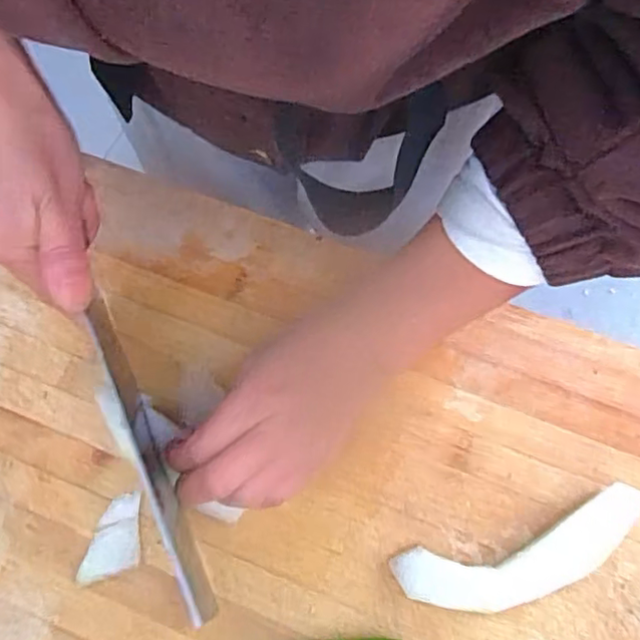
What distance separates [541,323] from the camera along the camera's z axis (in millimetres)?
364

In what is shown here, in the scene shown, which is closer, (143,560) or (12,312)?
(143,560)

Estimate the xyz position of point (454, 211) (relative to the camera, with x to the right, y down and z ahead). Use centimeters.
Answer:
(6.2, -5.0, 28.0)

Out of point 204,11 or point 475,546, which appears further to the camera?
point 475,546

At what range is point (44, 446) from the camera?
1.121ft

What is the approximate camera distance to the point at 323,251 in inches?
15.06

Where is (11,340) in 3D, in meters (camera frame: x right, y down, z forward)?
(-0.186, 0.012, 0.364)

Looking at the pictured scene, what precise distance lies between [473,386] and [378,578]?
11.7 centimetres

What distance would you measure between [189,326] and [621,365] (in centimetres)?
25.4

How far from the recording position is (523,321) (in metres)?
0.365

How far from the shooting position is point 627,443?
1.125ft

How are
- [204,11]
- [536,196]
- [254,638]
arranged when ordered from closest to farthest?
1. [204,11]
2. [536,196]
3. [254,638]

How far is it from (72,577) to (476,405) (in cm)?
23.9

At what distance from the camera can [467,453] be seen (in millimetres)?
345

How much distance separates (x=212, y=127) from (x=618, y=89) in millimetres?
211

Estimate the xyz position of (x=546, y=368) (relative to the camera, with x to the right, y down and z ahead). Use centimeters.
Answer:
(13.1, 2.8, 35.6)

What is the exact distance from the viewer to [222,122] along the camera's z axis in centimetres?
32.8

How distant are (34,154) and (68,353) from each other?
13.3cm

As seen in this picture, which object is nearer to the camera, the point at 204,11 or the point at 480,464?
the point at 204,11

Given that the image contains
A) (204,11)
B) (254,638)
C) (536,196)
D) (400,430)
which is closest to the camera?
(204,11)

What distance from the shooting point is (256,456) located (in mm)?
284

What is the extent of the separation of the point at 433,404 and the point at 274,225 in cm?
15.0

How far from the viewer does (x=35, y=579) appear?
32.1 centimetres
